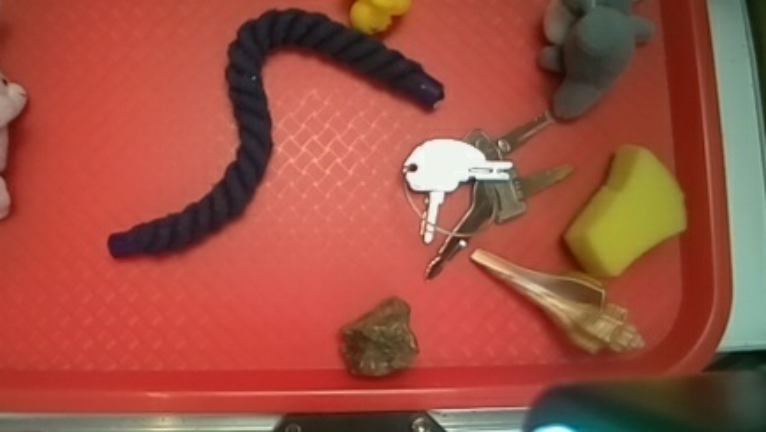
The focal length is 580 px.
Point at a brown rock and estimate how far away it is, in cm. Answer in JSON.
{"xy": [377, 339], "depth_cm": 26.8}
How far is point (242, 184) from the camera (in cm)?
27.4
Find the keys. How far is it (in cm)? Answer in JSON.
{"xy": [458, 177], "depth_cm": 28.1}
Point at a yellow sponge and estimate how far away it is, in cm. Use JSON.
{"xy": [627, 212], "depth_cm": 26.8}
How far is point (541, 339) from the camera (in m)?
0.28
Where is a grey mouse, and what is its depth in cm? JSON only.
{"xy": [590, 36], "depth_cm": 25.1}
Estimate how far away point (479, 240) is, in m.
0.28
